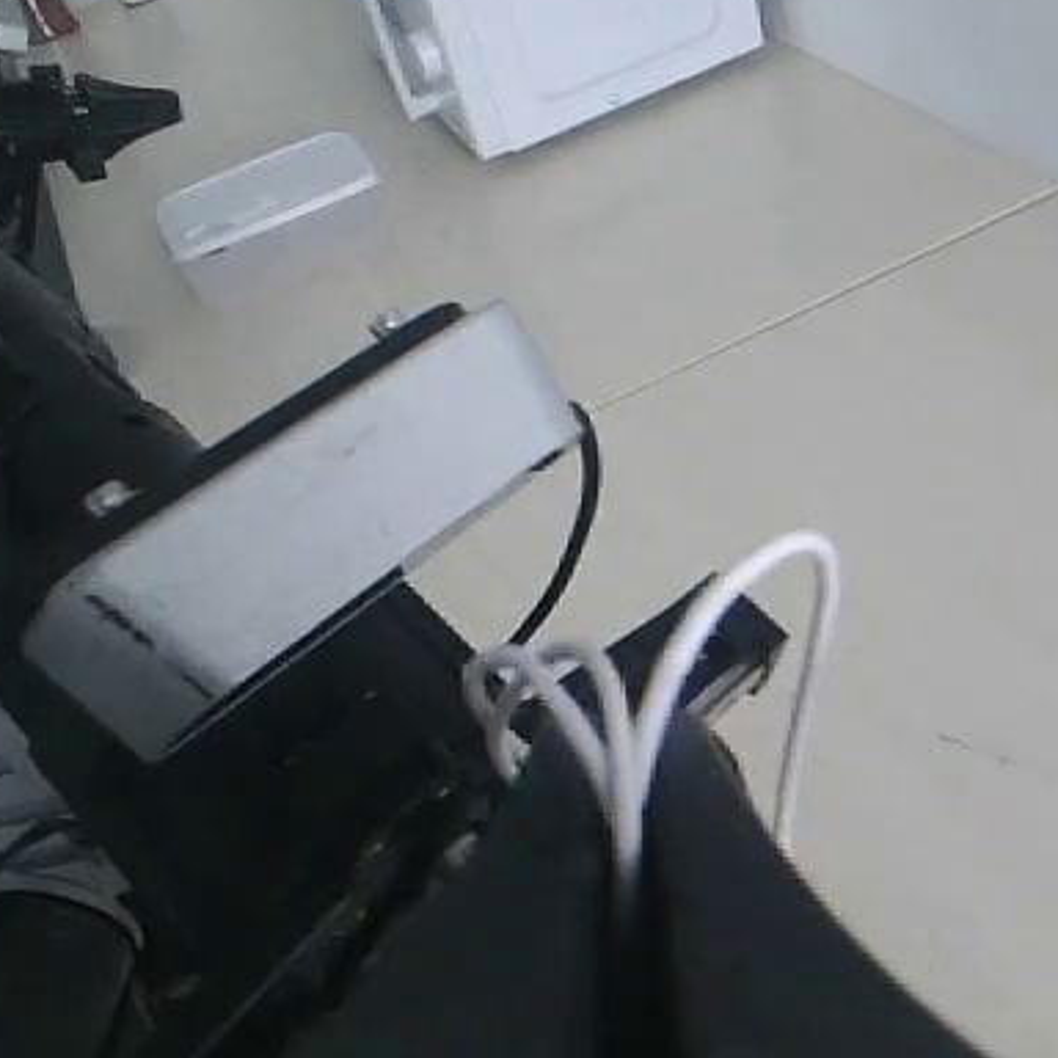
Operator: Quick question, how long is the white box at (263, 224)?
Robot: 18 centimeters
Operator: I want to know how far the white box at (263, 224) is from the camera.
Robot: 114 centimeters
